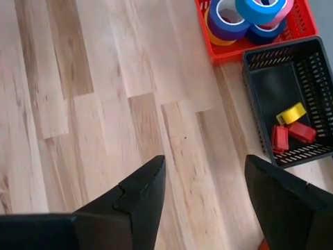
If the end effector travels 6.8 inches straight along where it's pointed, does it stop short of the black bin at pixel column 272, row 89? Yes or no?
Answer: yes
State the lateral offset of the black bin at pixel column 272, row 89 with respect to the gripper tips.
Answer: Maybe 117 millimetres right.
